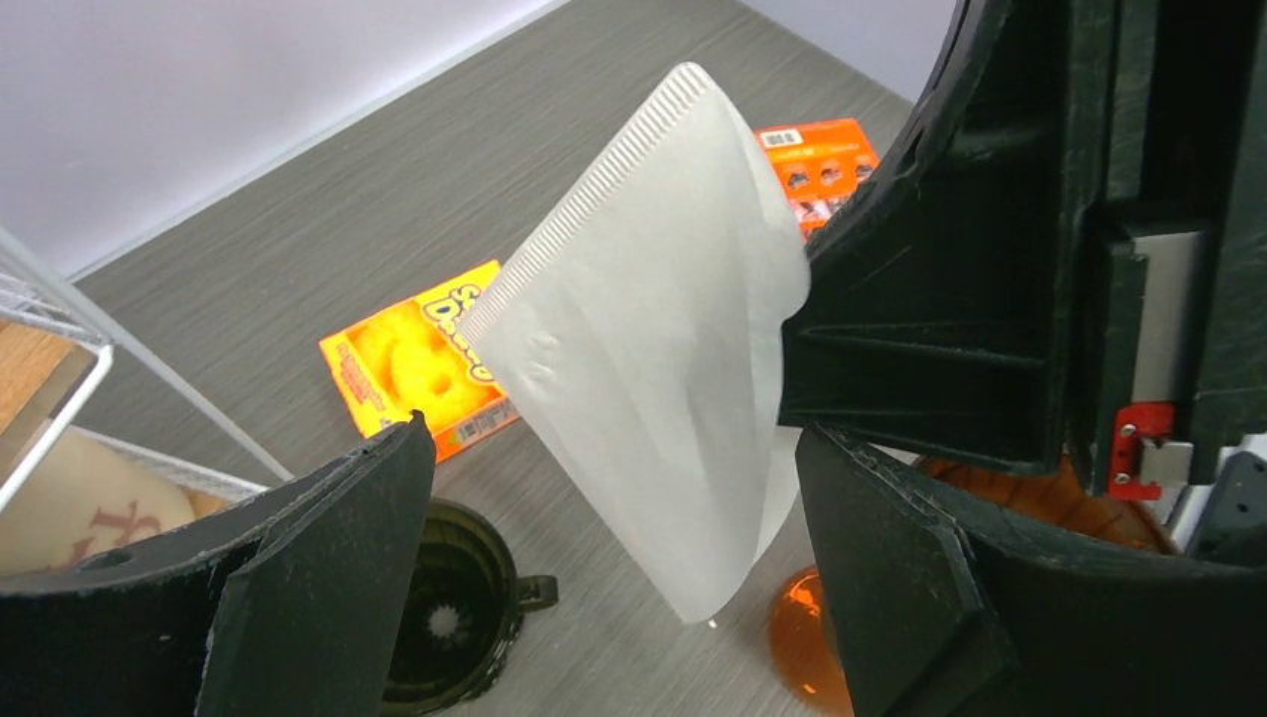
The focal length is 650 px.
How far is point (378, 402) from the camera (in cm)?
41.1
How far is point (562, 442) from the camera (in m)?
0.185
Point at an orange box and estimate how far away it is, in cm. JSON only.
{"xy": [407, 366], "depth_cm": 42.7}
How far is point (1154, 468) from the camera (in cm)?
10.5
